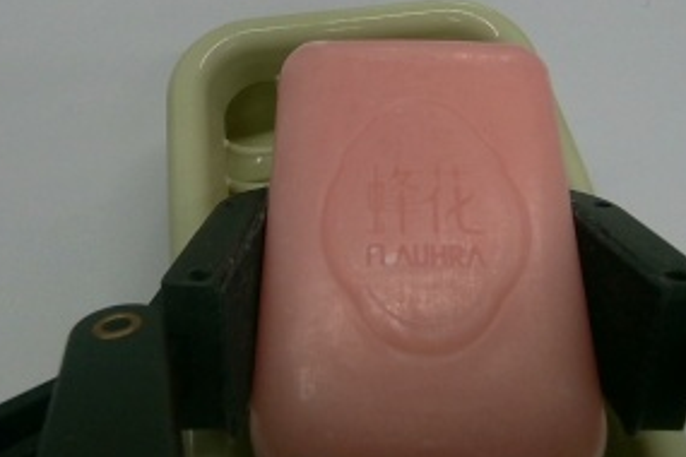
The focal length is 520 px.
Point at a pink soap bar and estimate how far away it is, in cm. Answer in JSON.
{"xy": [424, 376], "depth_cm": 7.3}
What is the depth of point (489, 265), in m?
0.078
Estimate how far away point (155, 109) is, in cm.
14.9
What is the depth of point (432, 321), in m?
0.075
